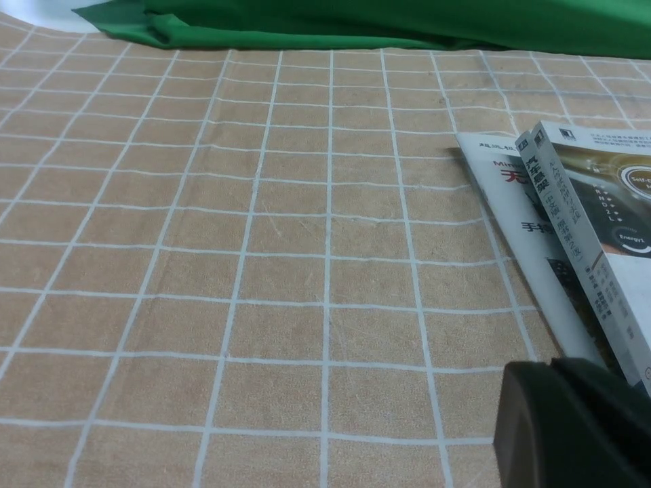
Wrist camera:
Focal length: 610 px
Where along the depth axis is point [184, 292], counting from the camera, in centimetres?
33
What's the range from the camera to point [200, 365], in centimetres?
29
Under 20 cm from the camera, point [209, 217]?
no
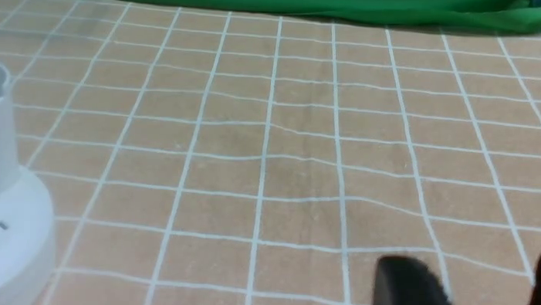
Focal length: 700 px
Where along the depth axis is point [455, 1], counting from the camera, in centimetres?
65
What's the range from the camera to point [357, 140], in centimetres?
47
Under 120 cm from the camera, point [385, 8]?
yes
